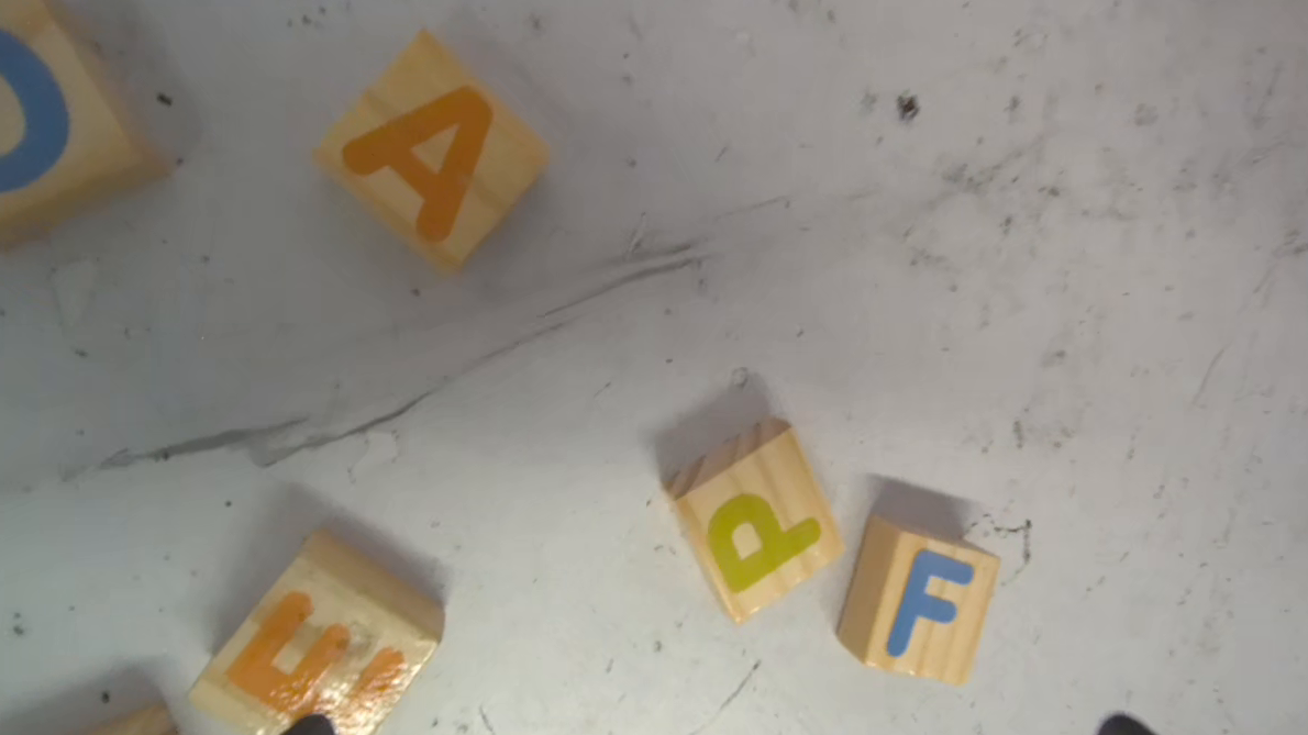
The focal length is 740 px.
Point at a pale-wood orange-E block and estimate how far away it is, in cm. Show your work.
Position in the image: (336, 639)
Edge pixels: (255, 607), (390, 709)
Span in the image = √((390 − 255)² + (709 − 607)²) = 169 px
True span ≈ 2.9 cm
Depth = focal length × true span ÷ span in the image = 740 × 2.9 ÷ 169 = 12.7 cm
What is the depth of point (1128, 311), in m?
0.204
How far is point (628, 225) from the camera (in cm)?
15.9
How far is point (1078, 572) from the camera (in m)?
0.204
